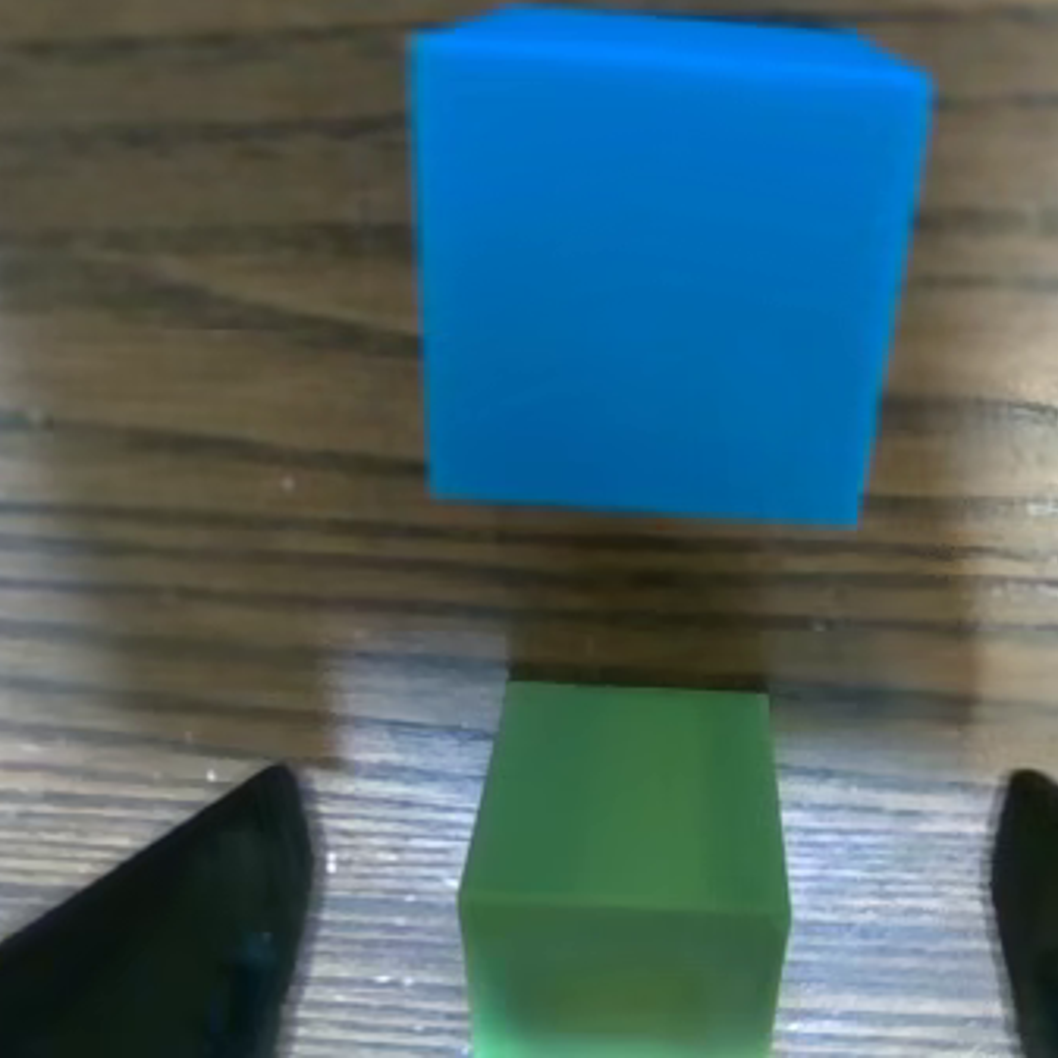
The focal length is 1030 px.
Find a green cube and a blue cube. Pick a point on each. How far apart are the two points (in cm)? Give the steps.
Green cube: at (629, 868), depth: about 8.2 cm
Blue cube: at (673, 259), depth: about 5.4 cm
Offset in the image plane: about 4.2 cm
Depth offset = 8.2 - 5.4 = 2.8 cm
Distance = sqrt(offset in the image plane^2 + depth offset^2) = sqrt(4.2^2 + 2.8^2) = 5.0 cm
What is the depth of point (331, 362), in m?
0.087
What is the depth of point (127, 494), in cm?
9.4
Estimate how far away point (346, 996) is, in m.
0.065
